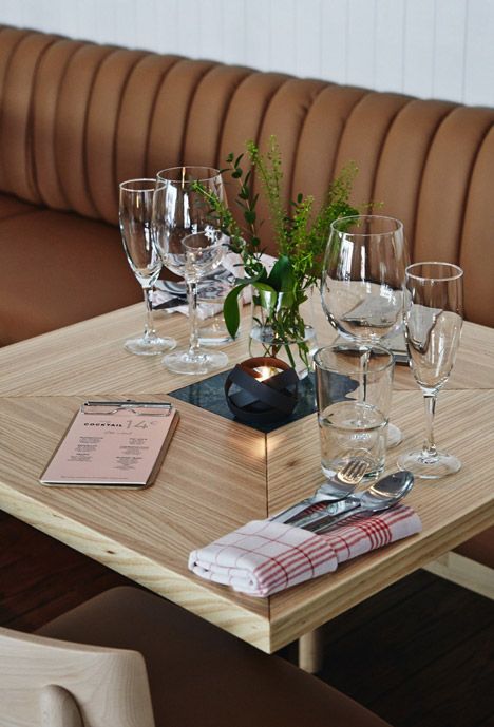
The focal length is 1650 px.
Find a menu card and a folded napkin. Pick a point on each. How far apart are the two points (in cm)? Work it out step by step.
Menu card: pixel (113, 445), depth ~ 160.4 cm
Folded napkin: pixel (295, 550), depth ~ 137.9 cm
Offset in the image plane ~ 18.6 cm
Depth offset = 160.4 - 137.9 = 22.5 cm
Distance = sqrt(offset in the image plane**2 + depth offset**2) = sqrt(18.6**2 + 22.5**2) = 29.2 cm
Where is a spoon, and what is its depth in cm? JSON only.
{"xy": [360, 502], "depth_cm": 146.9}
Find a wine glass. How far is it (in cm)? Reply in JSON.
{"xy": [365, 284], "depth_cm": 156.0}
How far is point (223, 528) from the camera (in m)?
1.457
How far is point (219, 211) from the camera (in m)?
1.695
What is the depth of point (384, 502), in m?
1.460
